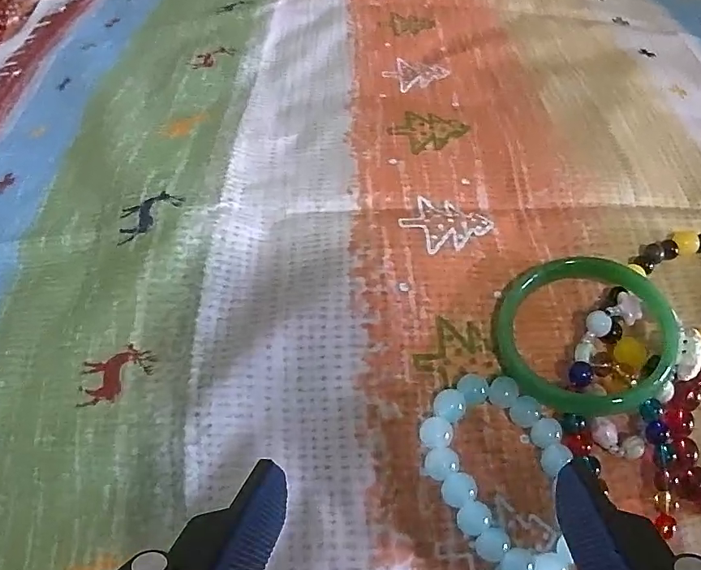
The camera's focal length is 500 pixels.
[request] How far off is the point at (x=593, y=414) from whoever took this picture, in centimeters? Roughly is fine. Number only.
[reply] 16
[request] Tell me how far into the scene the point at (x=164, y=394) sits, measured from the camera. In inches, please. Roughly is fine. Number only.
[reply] 7
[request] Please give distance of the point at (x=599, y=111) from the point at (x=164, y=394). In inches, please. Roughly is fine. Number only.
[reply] 11
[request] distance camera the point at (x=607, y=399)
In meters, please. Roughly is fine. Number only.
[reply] 0.16
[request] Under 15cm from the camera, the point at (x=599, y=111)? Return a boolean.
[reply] false
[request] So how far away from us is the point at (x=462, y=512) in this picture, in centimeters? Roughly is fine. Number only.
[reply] 15
